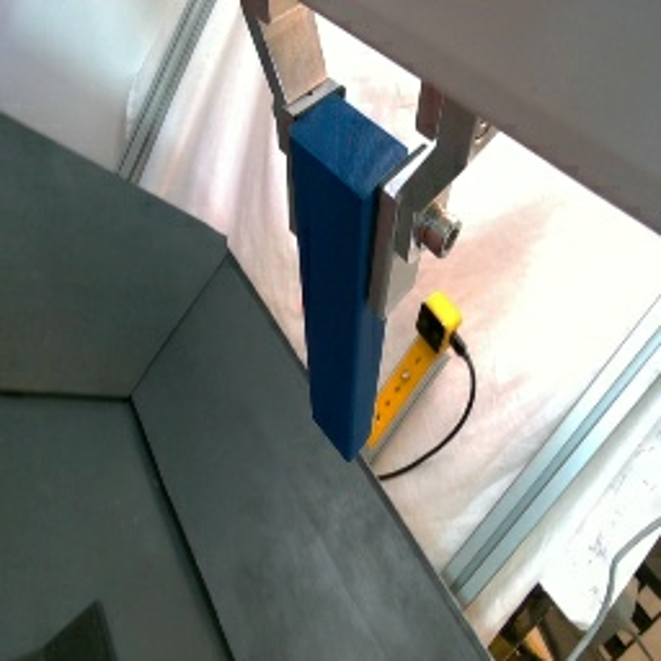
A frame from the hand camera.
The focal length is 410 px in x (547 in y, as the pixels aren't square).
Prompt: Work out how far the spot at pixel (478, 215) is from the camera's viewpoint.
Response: 22.2in

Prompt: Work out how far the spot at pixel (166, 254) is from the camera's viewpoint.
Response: 21.9in

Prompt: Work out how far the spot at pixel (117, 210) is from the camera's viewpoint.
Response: 19.7in

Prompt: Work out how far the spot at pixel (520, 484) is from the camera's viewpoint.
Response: 17.9in

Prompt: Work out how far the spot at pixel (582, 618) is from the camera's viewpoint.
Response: 16.9in

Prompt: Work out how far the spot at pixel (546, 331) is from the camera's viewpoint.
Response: 19.6in

